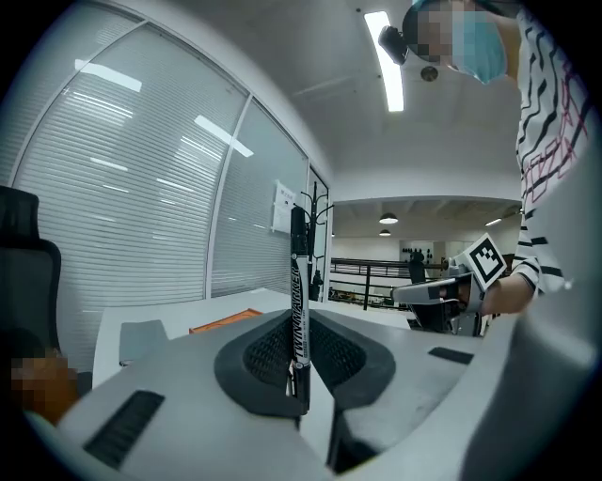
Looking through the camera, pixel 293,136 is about 5 feet away.
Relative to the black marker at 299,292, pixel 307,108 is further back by 6 feet.
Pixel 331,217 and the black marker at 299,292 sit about 9 feet from each other.
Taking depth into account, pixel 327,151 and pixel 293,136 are 5 feet apart.
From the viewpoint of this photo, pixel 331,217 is 9 feet away.
